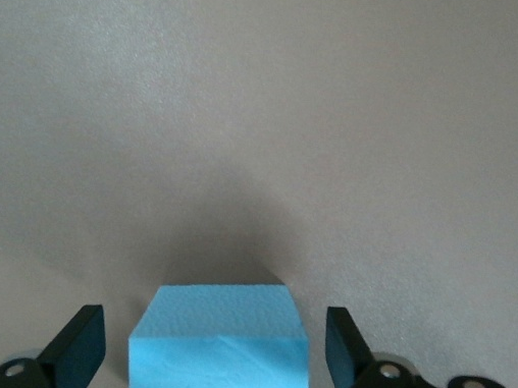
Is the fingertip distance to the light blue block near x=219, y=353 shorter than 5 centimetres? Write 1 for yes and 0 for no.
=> 1
